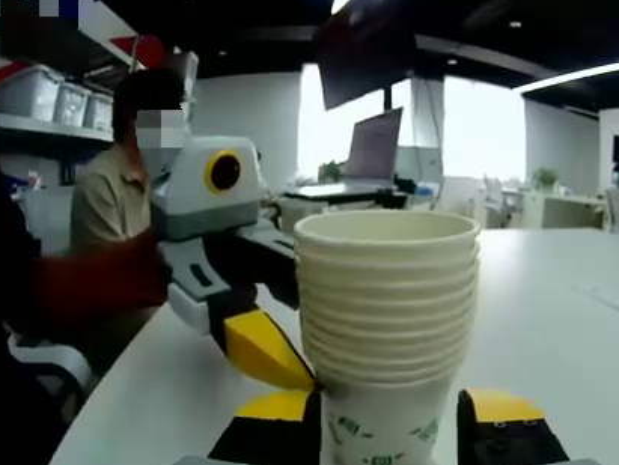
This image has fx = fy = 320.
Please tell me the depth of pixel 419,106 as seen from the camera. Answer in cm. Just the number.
477.4

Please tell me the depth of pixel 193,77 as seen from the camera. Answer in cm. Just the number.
315.2

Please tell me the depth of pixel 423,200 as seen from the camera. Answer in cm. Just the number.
239.2

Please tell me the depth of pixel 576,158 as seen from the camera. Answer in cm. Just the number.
472.1

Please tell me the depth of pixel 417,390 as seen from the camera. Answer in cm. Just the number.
9.8

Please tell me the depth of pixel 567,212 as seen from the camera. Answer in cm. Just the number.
289.3

